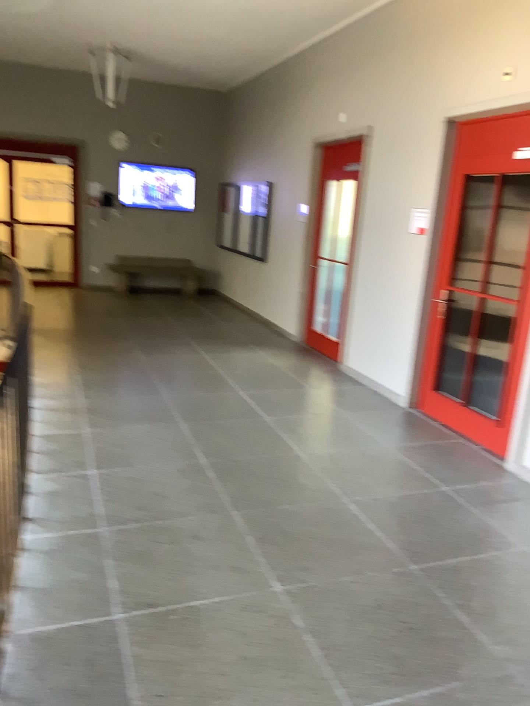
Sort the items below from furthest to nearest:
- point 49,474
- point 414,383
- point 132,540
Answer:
1. point 414,383
2. point 49,474
3. point 132,540

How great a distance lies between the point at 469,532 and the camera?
315cm

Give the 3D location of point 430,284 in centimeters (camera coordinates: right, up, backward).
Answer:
(136, 50, -478)

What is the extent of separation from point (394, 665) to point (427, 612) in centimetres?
37

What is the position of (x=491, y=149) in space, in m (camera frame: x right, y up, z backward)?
(1.63, 1.40, -4.20)

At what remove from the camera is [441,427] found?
464 centimetres

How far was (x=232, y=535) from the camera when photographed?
294 cm

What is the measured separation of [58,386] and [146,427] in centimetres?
108

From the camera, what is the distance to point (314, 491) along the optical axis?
3477 millimetres

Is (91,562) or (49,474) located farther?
(49,474)

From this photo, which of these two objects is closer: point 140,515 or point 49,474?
point 140,515

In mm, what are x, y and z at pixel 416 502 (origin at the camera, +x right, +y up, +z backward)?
(897, -920, -3443)

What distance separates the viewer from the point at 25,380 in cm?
332

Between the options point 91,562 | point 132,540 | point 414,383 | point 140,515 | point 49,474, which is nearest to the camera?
point 91,562

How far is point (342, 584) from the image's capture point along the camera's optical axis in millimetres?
2623

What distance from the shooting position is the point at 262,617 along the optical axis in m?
2.37

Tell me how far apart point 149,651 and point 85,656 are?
224 millimetres

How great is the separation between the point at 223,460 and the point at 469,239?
2447 mm

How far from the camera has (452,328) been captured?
15.2 feet

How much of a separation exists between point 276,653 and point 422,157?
400cm

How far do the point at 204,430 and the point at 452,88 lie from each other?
3.15m

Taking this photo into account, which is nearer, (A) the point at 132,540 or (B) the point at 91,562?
(B) the point at 91,562

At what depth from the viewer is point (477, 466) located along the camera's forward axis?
399 centimetres
